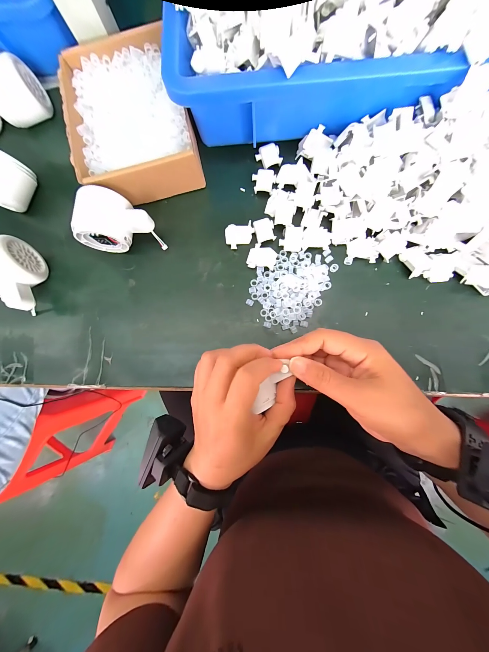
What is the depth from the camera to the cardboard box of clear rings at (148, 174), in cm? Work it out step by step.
Edges: (101, 37), (150, 202)
Physical size across the line of sight ≈ 20.7 cm
Apparent size = √((150 - 101)² + (202 - 37)²) = 172 px
Focal length ≈ 220 px
Distance = focal length · physical size / apparent size = 220 · 20.7 / 172 = 26.5 cm
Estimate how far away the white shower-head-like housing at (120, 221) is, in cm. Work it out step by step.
Edges: (70, 227), (166, 245)
Physical size across the line of sight ≈ 11.4 cm
Apparent size = √((166 - 70)² + (245 - 227)²) = 98 px
Distance = focal length · physical size / apparent size = 220 · 11.4 / 98 = 25.6 cm
